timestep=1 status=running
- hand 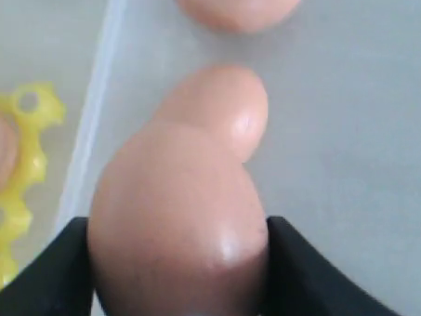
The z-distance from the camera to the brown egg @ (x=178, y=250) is nine centimetres.
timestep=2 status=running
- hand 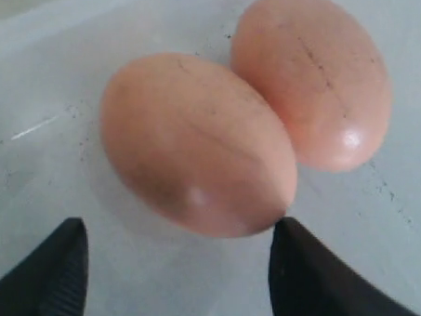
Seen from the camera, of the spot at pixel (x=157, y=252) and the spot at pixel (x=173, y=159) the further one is the spot at pixel (x=157, y=252).
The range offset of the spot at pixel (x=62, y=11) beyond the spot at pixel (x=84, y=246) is three centimetres.
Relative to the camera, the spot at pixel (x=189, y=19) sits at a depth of sixteen centimetres.
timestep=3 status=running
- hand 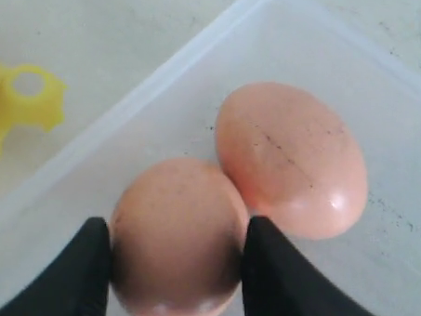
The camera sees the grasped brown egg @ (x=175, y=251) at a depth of ten centimetres.
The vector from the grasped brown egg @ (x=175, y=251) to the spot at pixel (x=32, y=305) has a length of four centimetres.
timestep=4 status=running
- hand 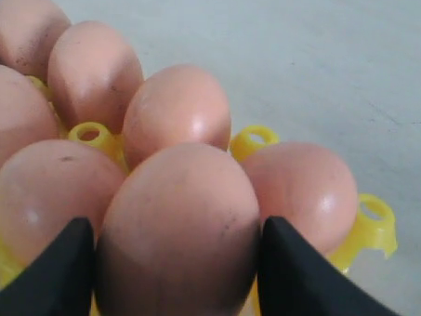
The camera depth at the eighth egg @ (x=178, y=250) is ten centimetres.
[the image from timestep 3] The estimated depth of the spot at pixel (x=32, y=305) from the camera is eight centimetres.
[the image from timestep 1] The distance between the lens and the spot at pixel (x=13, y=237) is twenty-one centimetres.
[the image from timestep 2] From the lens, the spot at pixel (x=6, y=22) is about fourteen centimetres away.
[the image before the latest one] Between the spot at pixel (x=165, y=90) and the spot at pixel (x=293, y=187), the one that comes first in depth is the spot at pixel (x=293, y=187).
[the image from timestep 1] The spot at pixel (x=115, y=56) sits twenty-three centimetres from the camera.
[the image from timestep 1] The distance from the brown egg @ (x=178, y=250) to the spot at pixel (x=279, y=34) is sixteen centimetres.
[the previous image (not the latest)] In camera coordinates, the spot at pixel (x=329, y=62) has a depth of twenty-one centimetres.
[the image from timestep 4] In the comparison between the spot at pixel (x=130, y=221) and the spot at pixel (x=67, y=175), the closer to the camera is the spot at pixel (x=130, y=221).
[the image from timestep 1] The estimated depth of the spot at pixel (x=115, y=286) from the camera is ten centimetres.
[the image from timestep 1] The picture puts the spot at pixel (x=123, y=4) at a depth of twenty-three centimetres.
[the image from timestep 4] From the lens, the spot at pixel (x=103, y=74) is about eighteen centimetres away.
